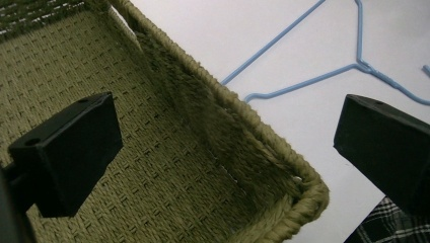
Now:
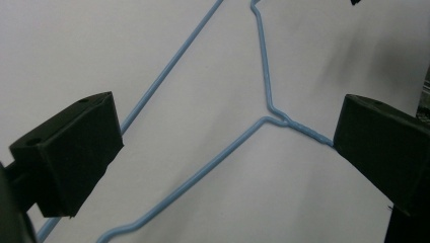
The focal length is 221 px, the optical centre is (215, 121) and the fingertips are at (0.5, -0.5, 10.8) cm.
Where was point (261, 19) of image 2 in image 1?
[362, 6]
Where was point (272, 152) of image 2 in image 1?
[355, 84]
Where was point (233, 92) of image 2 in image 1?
[333, 47]
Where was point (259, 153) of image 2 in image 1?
[346, 82]
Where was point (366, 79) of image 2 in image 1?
out of view
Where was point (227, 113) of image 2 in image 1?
[327, 57]
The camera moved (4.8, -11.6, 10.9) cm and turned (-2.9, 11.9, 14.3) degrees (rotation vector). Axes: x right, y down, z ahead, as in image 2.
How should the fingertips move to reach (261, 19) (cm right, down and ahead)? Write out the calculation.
In image 1: (362, 6)
Lens distortion: small
With the camera's turn undone = (362, 6) rotated by (2.9, -11.9, -14.3) degrees = (276, -22)
Shift in y = -22 − 19 = -41 px
Pixels from centre = -22 − 121 = -143 px
Depth = (focal length × move down − pixels from centre × move ahead) ÷ shift = (221 × (-11.6) − (-143) × 10.9) ÷ (-41) = (-2563.6 − (-1558.7)) ÷ (-41) = -1004.9 ÷ (-41) = 24.5 cm
Right of the camera = (x − centre x) × depth ÷ focal length = (261 − 215) × 24.5 ÷ 221 = 5.1 cm
Down from the camera = (y − centre y) × depth ÷ focal length = (19 − 121) × 24.5 ÷ 221 = -11.3 cm
Offset = (right, down, depth) − fingertips = (5.1, -11.3, 24.5) − (0.5, -0.5, 10.8) = (4.6, -10.8, 13.7) cm
Between the fingers? no
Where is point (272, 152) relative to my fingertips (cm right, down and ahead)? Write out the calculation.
In image 1: (355, 84)
Lens distortion: small
With the camera's turn undone = (355, 84) rotated by (2.9, -11.9, -14.3) degrees = (286, 51)
Shift in y = 51 − 152 = -101 px
Pixels from centre = 51 − 121 = -70 px
Depth = (focal length × move down − pixels from centre × move ahead) ÷ shift = (221 × (-11.6) − (-70) × 10.9) ÷ (-101) = (-2563.6 − (-763)) ÷ (-101) = -1800.6 ÷ (-101) = 17.8 cm
Right of the camera = (x − centre x) × depth ÷ focal length = (272 − 215) × 17.8 ÷ 221 = 4.6 cm
Down from the camera = (y − centre y) × depth ÷ focal length = (152 − 121) × 17.8 ÷ 221 = 2.5 cm
Offset = (right, down, depth) − fingertips = (4.6, 2.5, 17.8) − (0.5, -0.5, 10.8) = (4.1, 3.0, 7.0) cm
Between the fingers? no
